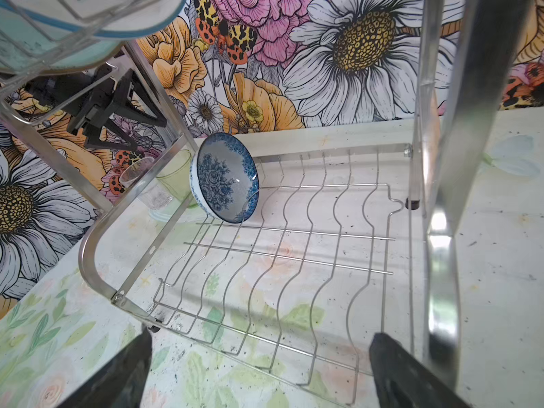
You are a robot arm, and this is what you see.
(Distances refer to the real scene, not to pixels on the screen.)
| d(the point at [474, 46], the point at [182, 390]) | 338 millimetres |
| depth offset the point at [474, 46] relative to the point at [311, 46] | -393 millimetres |
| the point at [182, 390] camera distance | 246 millimetres |
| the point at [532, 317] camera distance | 205 millimetres |
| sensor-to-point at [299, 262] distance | 311 millimetres |
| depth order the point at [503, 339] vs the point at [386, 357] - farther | the point at [503, 339] |
